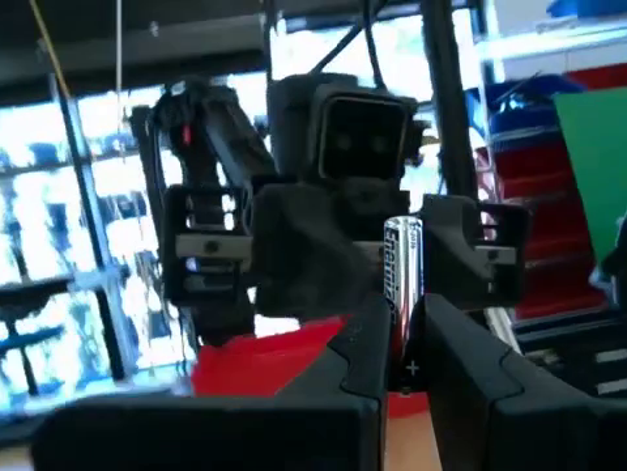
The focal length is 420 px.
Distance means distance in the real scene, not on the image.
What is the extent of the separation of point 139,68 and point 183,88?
98.82 inches

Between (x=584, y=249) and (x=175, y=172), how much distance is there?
207.8 centimetres

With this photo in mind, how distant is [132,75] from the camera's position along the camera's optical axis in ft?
8.669

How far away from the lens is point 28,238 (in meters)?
3.187

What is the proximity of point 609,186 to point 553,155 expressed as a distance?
32.9cm

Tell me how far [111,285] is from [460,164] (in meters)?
2.171

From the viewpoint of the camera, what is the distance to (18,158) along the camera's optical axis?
3143 millimetres

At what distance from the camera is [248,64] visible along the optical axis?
2560mm

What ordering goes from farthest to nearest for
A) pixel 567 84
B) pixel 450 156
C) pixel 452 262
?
pixel 567 84
pixel 450 156
pixel 452 262

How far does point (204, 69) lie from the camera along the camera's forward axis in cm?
258.3

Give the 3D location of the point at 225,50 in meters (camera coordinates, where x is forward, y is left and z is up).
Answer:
(2.553, 0.513, 1.091)

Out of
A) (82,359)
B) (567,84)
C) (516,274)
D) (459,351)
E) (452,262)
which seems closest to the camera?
(459,351)

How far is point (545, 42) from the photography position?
6.832ft

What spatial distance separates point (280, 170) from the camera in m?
0.277

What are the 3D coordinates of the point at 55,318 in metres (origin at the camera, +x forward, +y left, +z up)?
(3.019, 1.745, -0.565)

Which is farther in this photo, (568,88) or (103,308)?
(103,308)

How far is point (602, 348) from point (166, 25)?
2749 mm

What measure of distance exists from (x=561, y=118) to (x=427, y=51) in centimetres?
156.5

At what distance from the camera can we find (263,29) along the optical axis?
8.259 feet

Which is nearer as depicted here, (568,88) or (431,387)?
(431,387)

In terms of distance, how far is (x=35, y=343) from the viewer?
302.4cm

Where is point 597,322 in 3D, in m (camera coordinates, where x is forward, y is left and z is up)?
(0.557, -0.399, -0.122)

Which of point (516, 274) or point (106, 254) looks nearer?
point (516, 274)
